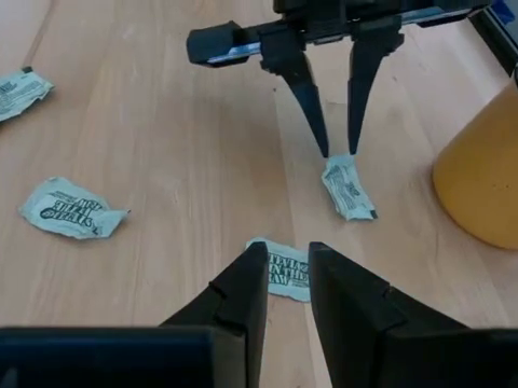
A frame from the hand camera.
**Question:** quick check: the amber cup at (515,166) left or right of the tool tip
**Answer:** right

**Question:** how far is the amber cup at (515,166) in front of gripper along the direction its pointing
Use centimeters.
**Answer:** 10.6

